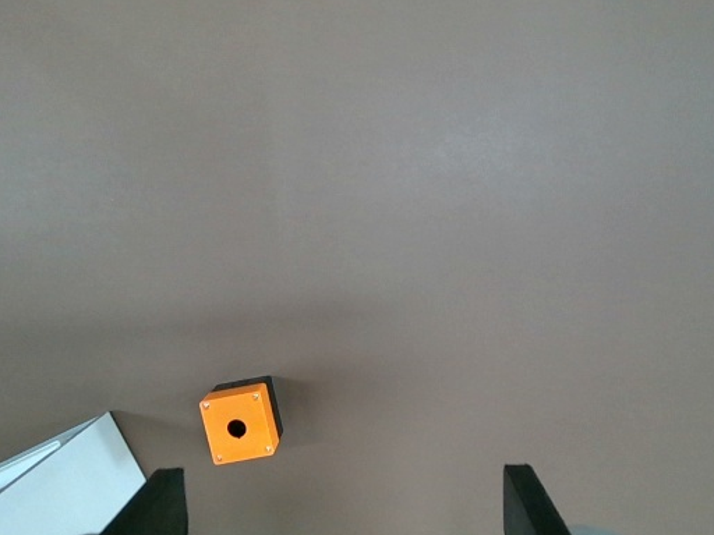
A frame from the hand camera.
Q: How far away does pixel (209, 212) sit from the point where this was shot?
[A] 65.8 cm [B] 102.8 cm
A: A
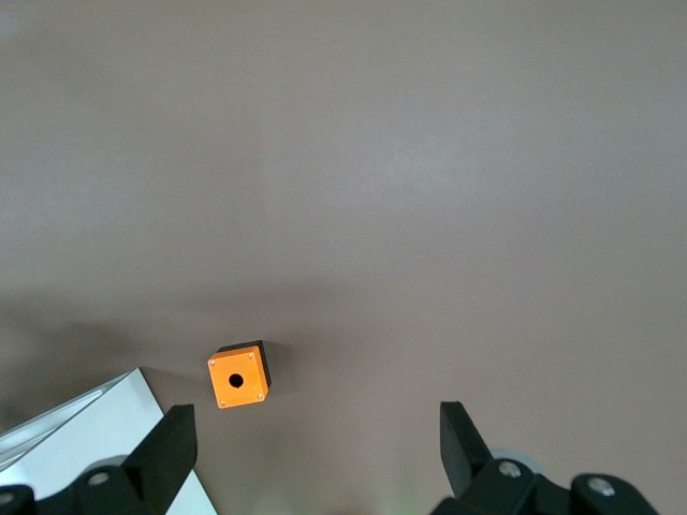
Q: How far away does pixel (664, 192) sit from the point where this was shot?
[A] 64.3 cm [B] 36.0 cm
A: A
